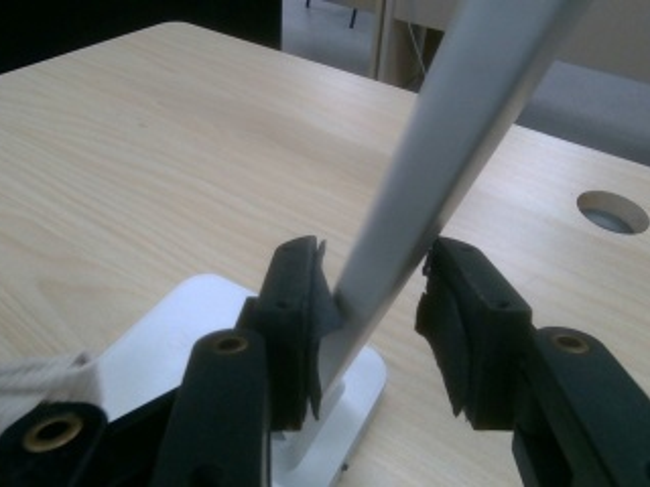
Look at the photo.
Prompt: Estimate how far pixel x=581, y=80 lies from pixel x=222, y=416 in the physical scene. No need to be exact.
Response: 247 cm

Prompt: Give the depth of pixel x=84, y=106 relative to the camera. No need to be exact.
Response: 40 cm

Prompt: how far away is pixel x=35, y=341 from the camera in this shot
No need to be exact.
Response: 23 cm

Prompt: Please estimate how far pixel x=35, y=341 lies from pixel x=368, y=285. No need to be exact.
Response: 22 cm

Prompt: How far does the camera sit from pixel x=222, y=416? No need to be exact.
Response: 5 cm

